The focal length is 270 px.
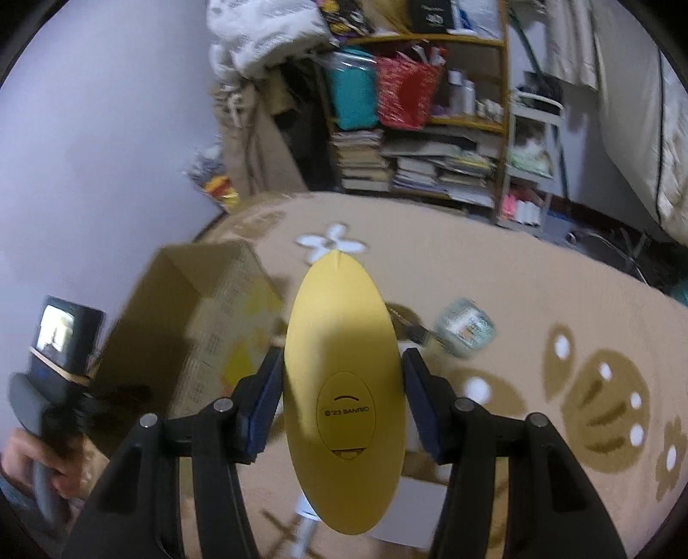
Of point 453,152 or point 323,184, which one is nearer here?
point 453,152

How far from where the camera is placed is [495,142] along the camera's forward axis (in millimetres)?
746

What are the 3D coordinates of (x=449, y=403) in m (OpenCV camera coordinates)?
(0.036, 0.040, 0.078)

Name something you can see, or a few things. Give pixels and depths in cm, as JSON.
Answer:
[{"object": "white rack", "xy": [537, 114], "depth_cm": 52.4}, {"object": "yellow oval case", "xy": [340, 344], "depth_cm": 10.5}, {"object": "tan rug", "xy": [538, 301], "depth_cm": 26.4}]

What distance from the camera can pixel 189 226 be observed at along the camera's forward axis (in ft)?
3.660

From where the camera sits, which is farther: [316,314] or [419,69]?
[419,69]

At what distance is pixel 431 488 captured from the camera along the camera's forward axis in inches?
6.20

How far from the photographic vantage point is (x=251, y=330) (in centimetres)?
25.1

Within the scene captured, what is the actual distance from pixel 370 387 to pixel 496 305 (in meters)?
0.243

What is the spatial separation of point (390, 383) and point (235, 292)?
0.546 feet

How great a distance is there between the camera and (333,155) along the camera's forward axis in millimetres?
1013

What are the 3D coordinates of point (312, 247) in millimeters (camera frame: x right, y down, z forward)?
(-44, -57, 388)

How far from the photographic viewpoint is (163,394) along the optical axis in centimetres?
26.0

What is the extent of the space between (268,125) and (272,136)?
5.1cm

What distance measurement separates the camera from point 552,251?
1.015 ft

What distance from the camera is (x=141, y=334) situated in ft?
0.801

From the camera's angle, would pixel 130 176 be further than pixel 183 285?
Yes

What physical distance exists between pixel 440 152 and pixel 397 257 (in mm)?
743
